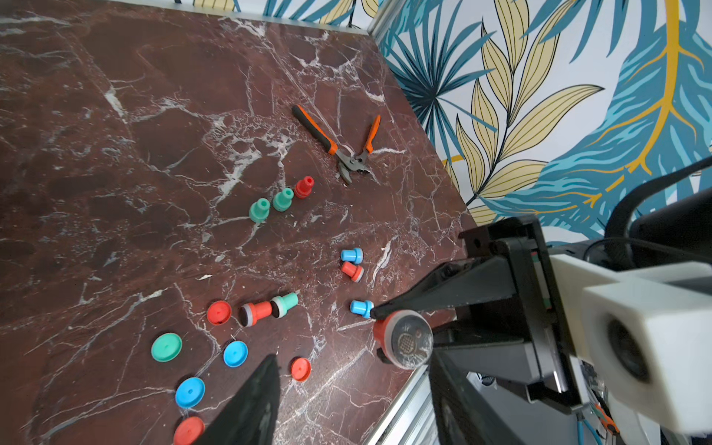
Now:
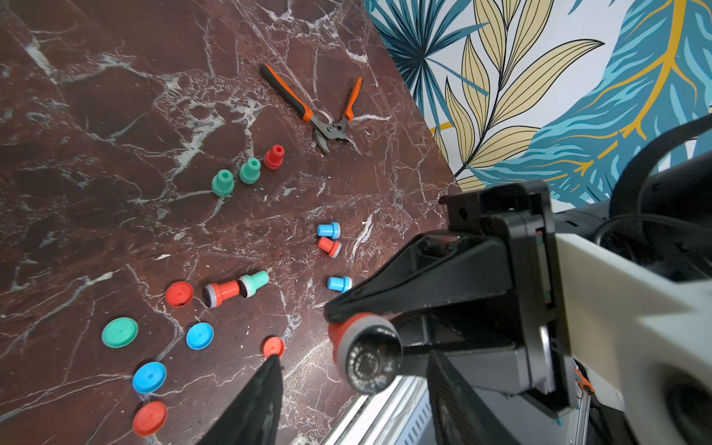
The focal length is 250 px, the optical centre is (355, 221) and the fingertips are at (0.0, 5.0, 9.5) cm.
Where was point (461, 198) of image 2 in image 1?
[476, 231]
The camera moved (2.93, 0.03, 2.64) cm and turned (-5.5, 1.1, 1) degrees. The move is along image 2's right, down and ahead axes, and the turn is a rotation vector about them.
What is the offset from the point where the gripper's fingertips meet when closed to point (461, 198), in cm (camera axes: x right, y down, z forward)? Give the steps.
Match in image 1: (476, 231)
Lens distortion: small
With the camera's turn undone = (476, 231) rotated by (5.5, -1.1, -1) degrees = (470, 205)
Parallax in x = 470 - 461 = 9 px, too small to triangulate
Depth by eye ~ 14.8 cm
Right of the camera = (x - centre x) * depth / focal length = (461 - 355) * 14.8 / 250 = 6.3 cm
Down from the camera = (y - centre y) * depth / focal length = (198 - 221) * 14.8 / 250 = -1.4 cm
From the fingertips = (right, down, depth) - fingertips = (6.3, -1.4, 14.8) - (0.0, 5.0, 9.5) = (6.3, -6.4, 5.3) cm
Between the fingers? no
